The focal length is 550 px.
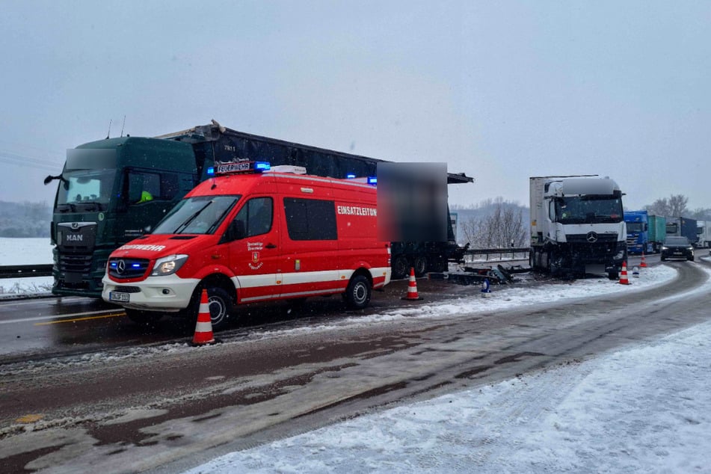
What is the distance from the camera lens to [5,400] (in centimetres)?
491

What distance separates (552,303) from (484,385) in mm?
7759

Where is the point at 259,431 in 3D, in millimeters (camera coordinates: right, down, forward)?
(-726, 1461, 4125)

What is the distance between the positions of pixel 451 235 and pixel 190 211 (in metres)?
13.1

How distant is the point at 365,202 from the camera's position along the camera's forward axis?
1130 centimetres

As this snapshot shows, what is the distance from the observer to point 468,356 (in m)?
6.80

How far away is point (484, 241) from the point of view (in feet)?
184

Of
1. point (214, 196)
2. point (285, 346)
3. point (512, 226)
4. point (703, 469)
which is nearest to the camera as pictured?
point (703, 469)

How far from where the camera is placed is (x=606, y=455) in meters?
3.64

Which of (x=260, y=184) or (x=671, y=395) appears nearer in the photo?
(x=671, y=395)

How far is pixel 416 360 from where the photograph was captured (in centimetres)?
650

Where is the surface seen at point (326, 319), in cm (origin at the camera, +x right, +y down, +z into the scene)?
(-52, 146, 970)

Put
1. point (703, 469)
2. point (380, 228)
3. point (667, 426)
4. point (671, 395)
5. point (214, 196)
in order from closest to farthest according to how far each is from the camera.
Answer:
1. point (703, 469)
2. point (667, 426)
3. point (671, 395)
4. point (214, 196)
5. point (380, 228)

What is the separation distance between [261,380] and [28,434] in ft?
6.88

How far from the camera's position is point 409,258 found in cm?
1827

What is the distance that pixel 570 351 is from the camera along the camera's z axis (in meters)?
7.18

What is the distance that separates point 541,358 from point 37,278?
67.1 ft

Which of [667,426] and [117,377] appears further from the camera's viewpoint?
[117,377]

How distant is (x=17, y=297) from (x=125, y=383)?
9.67 m

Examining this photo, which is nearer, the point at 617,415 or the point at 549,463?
the point at 549,463

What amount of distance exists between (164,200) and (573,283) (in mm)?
12711

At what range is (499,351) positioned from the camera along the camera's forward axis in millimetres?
7105

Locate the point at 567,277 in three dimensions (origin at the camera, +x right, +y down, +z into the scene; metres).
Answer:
(7.48, 1.44, 19.30)
